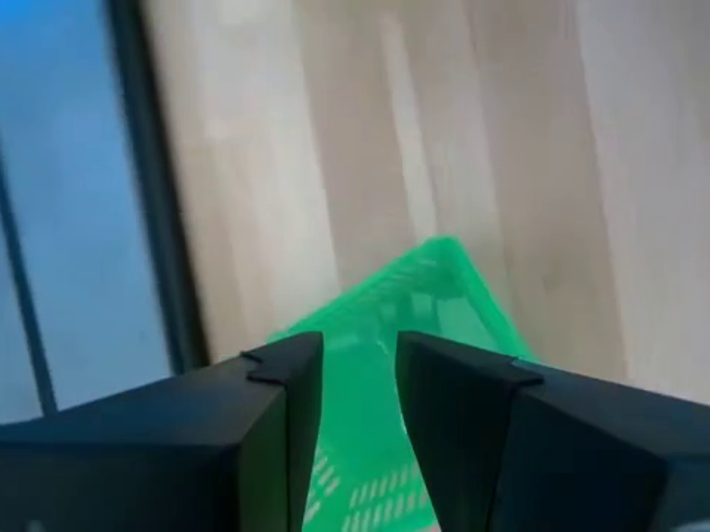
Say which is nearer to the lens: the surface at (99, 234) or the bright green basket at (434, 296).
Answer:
The bright green basket at (434, 296).
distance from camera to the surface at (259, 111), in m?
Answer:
0.275 meters.
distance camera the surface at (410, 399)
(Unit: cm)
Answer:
9.7 centimeters.
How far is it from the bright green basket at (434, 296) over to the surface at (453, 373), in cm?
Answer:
17.1 centimeters.
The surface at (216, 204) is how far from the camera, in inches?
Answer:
11.3 inches.
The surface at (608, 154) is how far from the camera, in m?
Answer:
0.224 meters.
